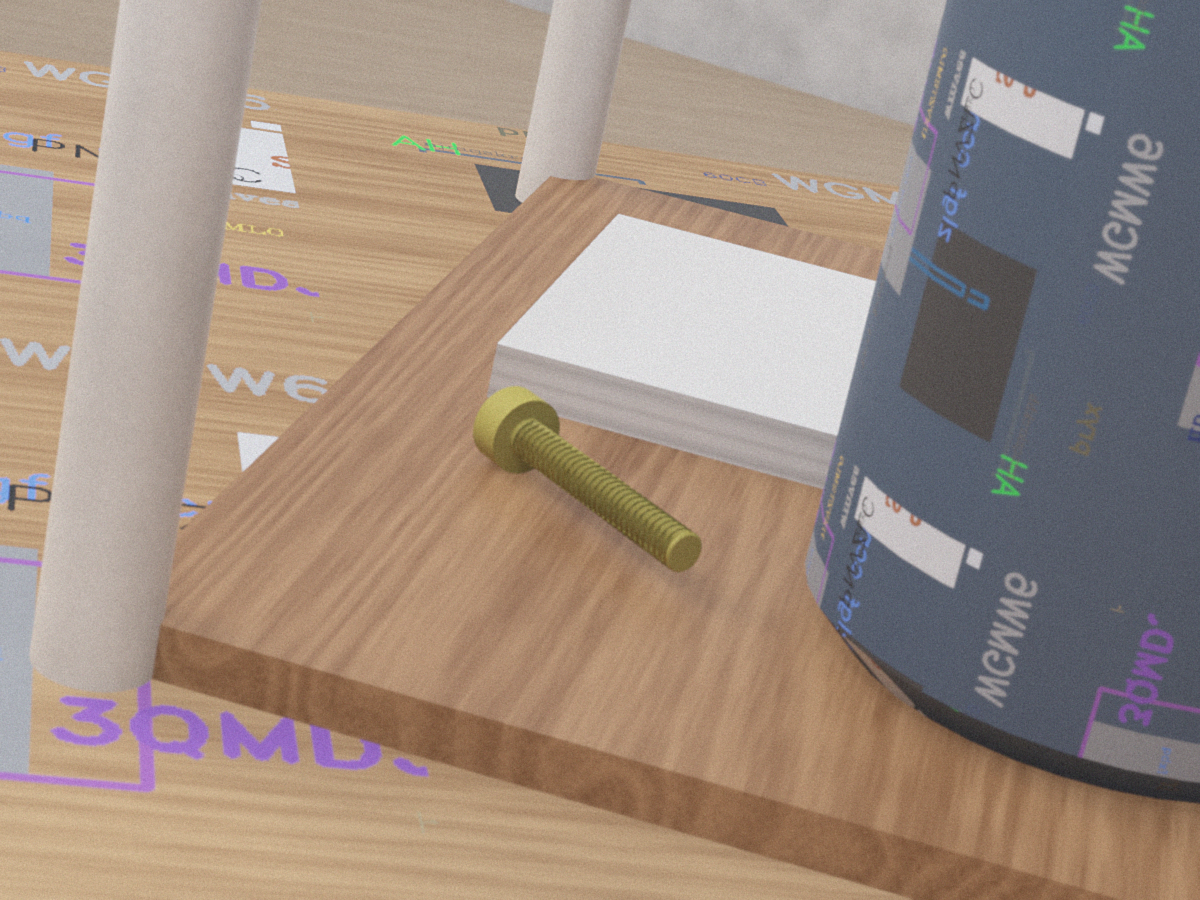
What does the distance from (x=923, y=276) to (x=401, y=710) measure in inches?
3.21

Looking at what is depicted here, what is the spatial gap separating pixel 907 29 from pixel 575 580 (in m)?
3.293

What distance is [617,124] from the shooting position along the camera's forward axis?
3.279 m

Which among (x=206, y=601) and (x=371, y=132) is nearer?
(x=206, y=601)

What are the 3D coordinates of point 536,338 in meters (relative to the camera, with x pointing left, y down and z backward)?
(0.010, -0.017, -0.412)

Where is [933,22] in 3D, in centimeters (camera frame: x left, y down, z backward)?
(-44.2, -56.6, -355.1)

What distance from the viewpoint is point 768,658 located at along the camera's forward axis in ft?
1.123

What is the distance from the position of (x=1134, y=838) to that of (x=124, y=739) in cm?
11.8

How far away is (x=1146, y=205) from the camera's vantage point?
0.299m

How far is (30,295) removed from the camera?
0.432 meters

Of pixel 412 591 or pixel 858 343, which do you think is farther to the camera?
pixel 858 343

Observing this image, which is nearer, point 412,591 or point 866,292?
point 412,591

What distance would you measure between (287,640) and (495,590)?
0.035 m

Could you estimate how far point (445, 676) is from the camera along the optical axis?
31.9cm

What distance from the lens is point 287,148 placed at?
540mm

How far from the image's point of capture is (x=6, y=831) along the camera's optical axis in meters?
0.282

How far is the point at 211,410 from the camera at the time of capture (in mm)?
402
